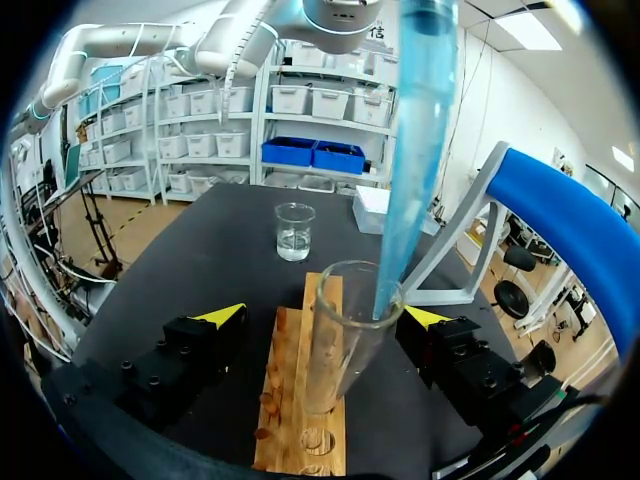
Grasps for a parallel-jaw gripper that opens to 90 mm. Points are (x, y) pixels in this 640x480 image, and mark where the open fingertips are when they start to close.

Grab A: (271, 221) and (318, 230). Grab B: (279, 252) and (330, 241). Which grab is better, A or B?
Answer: A

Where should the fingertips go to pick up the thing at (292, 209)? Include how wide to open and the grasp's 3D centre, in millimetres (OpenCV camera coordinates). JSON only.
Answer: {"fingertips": [[268, 226], [319, 229]], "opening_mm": 87, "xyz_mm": [-51, -10, 353]}

